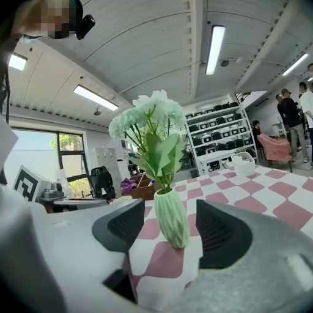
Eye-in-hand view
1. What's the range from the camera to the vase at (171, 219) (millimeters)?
129
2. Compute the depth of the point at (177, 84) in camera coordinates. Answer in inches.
86.7
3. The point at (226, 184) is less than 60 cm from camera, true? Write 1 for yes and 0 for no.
1
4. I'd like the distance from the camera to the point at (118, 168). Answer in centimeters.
356.3
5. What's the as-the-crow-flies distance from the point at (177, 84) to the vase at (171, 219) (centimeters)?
307.0
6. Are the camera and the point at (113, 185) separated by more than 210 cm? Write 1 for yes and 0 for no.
1
